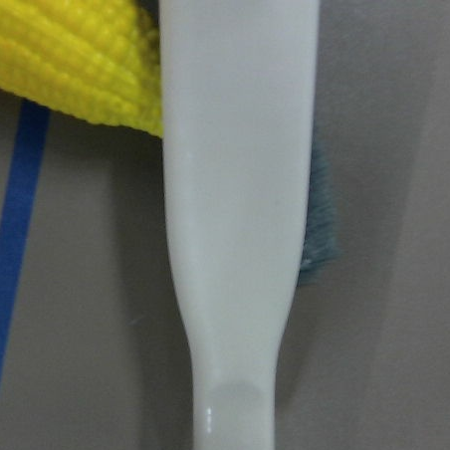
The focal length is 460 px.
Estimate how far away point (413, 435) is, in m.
0.17
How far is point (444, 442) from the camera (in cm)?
17.1
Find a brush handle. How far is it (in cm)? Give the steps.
Position in the image: (239, 57)
Opposite edges: (168, 238), (303, 238)
Size in the image = 303 − 168 = 135 px
Physical size ≈ 3.4 cm
Distance from the camera = focal length × physical size ÷ size in the image = 460 × 3.4 ÷ 135 = 11.6 cm
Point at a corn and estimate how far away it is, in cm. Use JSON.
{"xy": [82, 57], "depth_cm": 12.1}
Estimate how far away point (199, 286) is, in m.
0.12
